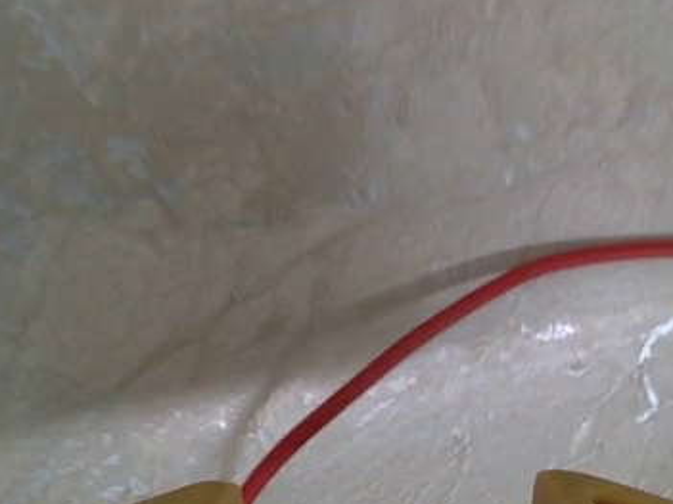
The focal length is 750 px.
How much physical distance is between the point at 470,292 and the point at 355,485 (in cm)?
4.1

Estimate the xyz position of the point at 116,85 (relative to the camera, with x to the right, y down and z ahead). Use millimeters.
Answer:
(-34, -26, 115)

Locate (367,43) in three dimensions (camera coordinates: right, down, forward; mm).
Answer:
(5, -33, 119)

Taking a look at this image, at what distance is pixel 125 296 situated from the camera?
12.3cm

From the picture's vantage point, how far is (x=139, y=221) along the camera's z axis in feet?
0.396

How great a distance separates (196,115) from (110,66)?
0.58 inches

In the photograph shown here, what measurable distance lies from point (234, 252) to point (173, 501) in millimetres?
47

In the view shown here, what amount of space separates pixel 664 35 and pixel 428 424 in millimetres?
80

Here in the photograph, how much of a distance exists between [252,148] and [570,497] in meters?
0.070

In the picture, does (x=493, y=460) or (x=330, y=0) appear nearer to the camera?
(x=330, y=0)

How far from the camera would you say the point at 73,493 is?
130 mm

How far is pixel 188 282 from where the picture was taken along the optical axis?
0.124 meters

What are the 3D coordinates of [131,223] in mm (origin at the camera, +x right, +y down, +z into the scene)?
(-32, -5, 120)

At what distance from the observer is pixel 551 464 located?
0.142 m

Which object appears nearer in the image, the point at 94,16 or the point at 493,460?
the point at 94,16

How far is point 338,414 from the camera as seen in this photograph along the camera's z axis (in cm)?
13.3

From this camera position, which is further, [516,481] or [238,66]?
[516,481]

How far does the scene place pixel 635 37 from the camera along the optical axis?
124 millimetres

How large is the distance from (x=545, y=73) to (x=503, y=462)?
72 mm

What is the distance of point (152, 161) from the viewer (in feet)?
0.389

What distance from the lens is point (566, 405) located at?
139mm
